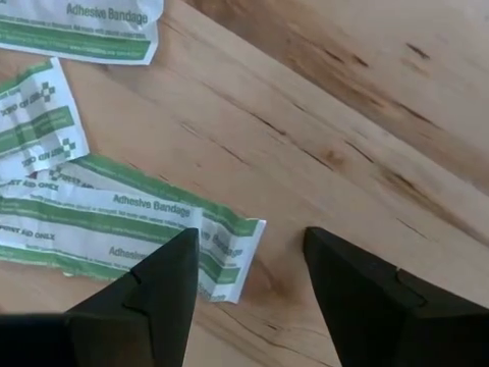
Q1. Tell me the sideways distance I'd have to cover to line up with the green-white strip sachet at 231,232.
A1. 0.009 m to the left, roughly.

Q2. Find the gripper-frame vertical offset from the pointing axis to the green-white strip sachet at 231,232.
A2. Moving 0.013 m up aligns it.

